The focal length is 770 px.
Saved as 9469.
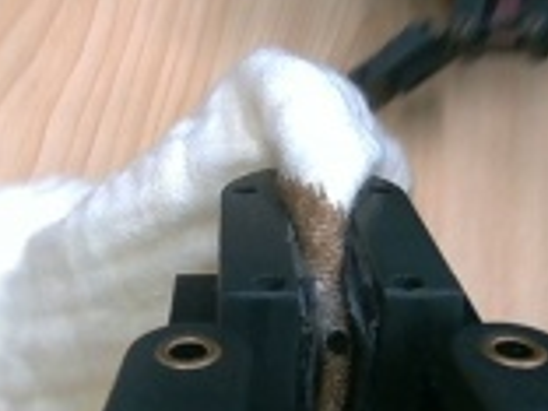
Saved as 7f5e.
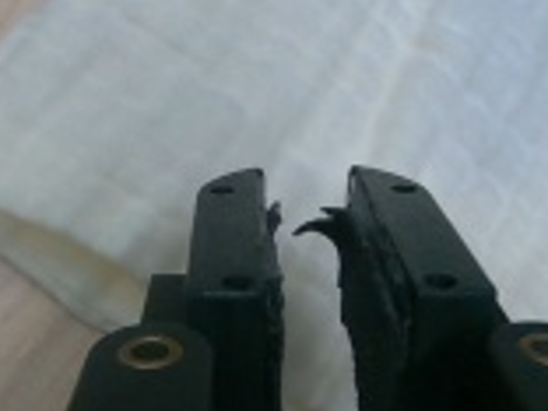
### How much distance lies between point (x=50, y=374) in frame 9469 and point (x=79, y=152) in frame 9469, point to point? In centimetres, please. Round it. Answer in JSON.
{"estimate_cm": 10}

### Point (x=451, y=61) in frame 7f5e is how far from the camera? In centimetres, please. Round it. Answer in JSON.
{"estimate_cm": 15}

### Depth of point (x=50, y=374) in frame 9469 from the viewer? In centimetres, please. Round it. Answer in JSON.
{"estimate_cm": 15}

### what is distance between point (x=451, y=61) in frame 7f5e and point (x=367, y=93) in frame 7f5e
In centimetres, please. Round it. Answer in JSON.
{"estimate_cm": 2}

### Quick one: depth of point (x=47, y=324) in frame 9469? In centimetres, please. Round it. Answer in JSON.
{"estimate_cm": 16}

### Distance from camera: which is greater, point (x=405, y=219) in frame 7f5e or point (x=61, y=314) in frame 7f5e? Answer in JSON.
{"estimate": "point (x=61, y=314) in frame 7f5e"}

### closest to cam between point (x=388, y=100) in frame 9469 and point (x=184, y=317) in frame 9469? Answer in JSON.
{"estimate": "point (x=184, y=317) in frame 9469"}

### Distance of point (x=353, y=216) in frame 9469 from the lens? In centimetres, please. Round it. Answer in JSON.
{"estimate_cm": 10}

